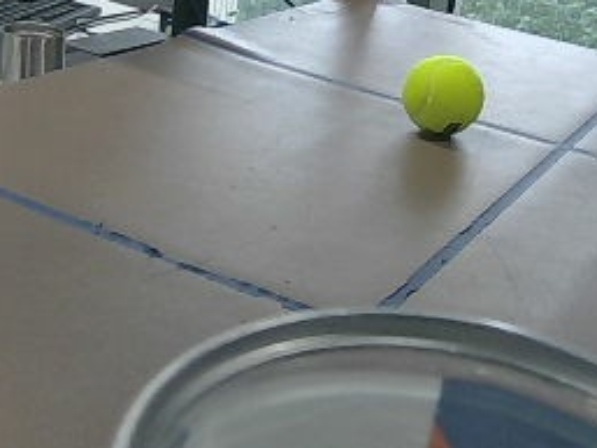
how far away is the point at 96,425 from the camera in this shot
Give it in inches.
=> 19
Okay, how far behind the point at 12,395 does the point at 91,140 sit, in inches?
=> 12
How far does the point at 426,175 lie from the point of view of this shot, in inches?
=> 32
Distance of the point at 22,349 from the lens, in inches?
=> 21
Between the point at 565,159 and the point at 182,314, which is further from where the shot was taken?
=> point at 565,159
Please give distance of the point at 91,140 from the point at 182,314. Give it in inches.
=> 10
